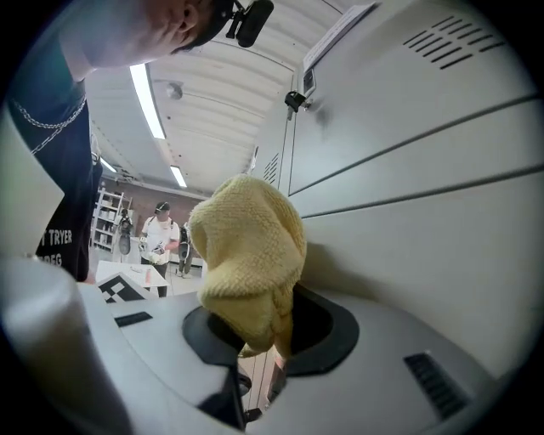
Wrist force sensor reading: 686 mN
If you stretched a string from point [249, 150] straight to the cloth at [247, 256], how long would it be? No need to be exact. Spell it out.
two hundred fifty-five centimetres
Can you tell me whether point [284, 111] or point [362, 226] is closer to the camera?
point [362, 226]
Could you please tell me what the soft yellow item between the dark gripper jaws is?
A cloth
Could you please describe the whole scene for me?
A gripper with dark jaws holds something soft and yellow beside tall grey metal cabinets with vent slots. A person in dark clothing leans in close on the left, and other people stand further back near white shelving. Long ceiling lights brighten the room.
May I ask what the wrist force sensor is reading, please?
The wrist force sensor is reading 686 mN.
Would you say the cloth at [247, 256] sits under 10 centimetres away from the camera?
yes
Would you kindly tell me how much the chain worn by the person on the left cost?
Sorry, the photo can't show its price.
